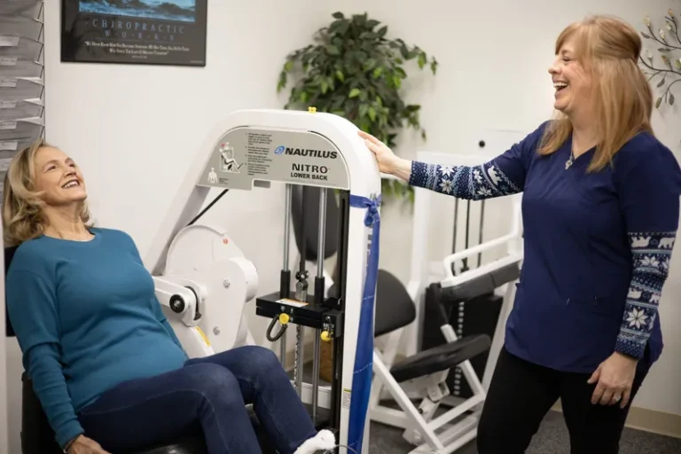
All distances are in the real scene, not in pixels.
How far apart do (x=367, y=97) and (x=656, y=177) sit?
2.14 m

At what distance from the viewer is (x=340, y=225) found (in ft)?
7.45

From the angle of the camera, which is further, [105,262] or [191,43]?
[191,43]

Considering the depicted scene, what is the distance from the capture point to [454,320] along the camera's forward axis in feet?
11.8

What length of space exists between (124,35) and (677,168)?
1960 millimetres

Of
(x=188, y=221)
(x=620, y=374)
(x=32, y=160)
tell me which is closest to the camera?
(x=620, y=374)

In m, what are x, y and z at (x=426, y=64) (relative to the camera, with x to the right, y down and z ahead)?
(0.42, -0.79, 3.90)

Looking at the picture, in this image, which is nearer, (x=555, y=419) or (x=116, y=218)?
(x=116, y=218)

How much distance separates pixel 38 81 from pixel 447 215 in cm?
207

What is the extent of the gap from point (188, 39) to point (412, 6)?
48.8 inches

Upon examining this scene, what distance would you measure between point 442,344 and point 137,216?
1387 mm

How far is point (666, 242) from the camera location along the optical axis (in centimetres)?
171

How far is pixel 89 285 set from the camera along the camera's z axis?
82.0 inches

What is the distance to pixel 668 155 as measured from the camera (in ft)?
5.71

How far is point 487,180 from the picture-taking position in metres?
2.11

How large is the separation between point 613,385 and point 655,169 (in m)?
0.47

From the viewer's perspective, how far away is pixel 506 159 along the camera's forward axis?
2.07 metres

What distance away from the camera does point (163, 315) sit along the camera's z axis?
2336 mm

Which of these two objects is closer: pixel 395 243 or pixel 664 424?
pixel 664 424

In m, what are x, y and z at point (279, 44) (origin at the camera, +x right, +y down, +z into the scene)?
(-0.28, -0.84, 3.73)

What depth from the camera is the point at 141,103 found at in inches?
119

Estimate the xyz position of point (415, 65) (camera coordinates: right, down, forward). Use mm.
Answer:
(367, -793, 3943)

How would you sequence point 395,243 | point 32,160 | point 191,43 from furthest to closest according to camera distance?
point 395,243 → point 191,43 → point 32,160
